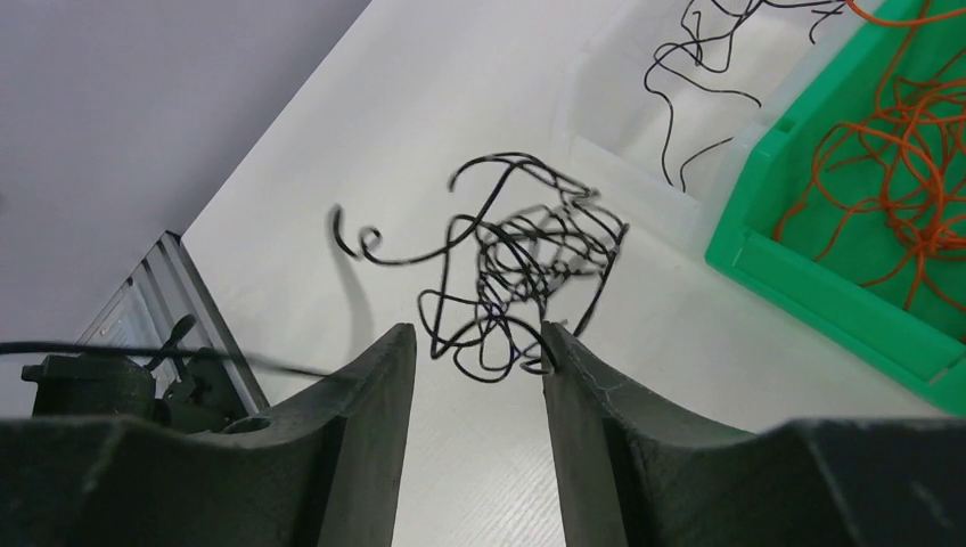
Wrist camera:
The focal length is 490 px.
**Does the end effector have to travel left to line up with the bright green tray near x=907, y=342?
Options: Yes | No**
No

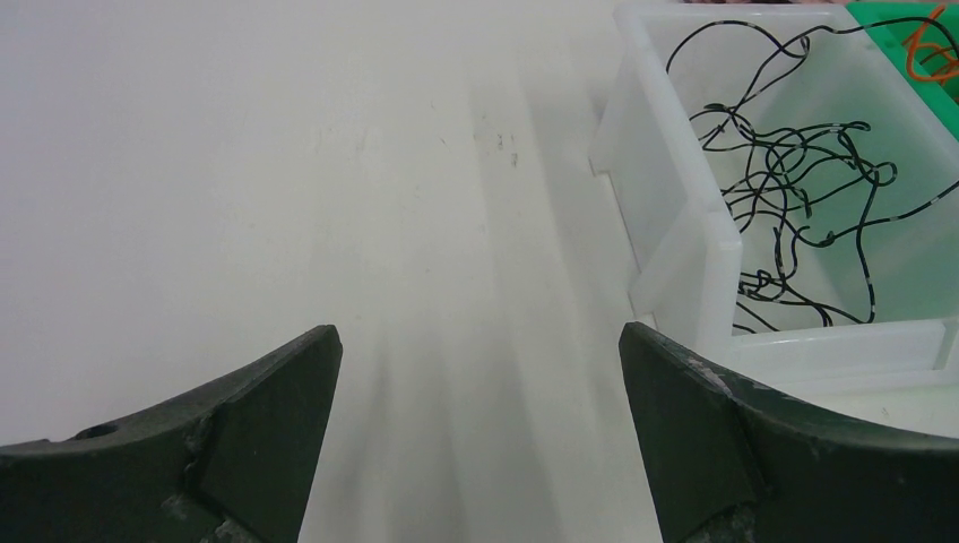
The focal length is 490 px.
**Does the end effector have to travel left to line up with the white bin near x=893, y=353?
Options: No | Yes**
No

